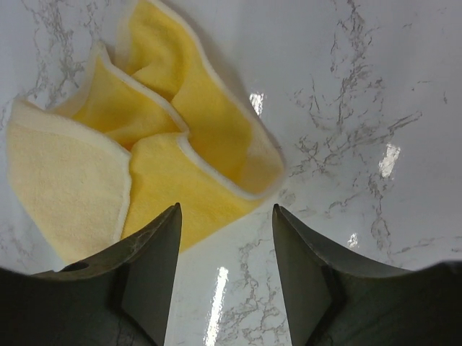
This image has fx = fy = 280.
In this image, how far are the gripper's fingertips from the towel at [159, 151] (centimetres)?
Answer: 7
